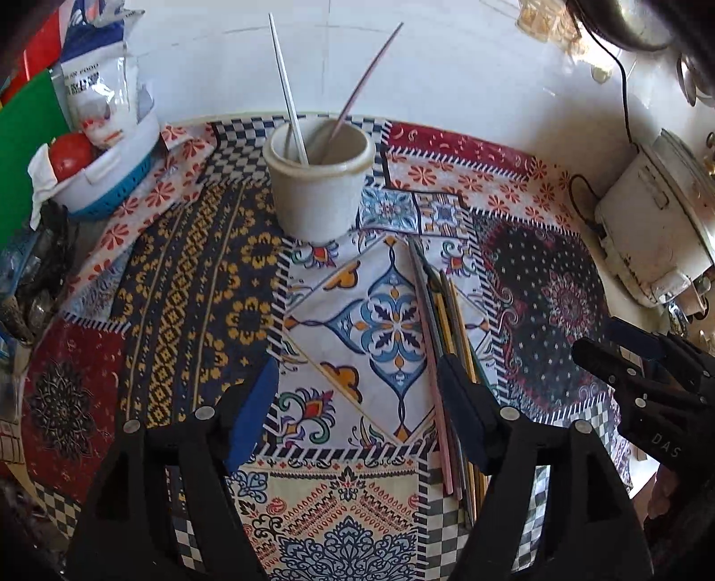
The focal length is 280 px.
Operator: What's the distance to the spot at pixel 323,86 from the camera position in inches? Round it. Return JSON.
Robot: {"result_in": 11}
Operator: Let me know the depth of the round cream plastic cup at 318,188. Use inches. Round it. Return JSON.
Robot: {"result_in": 8}
Operator: How far are the round cream plastic cup at 318,188 and the busy patchwork-print cloth at 188,286 from each other in inches? Round it. Return JSON.
Robot: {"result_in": 6}
Operator: Which lies at a shorter distance from the camera: the busy patchwork-print cloth at 188,286 or the spot at pixel 226,378? Return JSON.
Robot: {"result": "spot at pixel 226,378"}
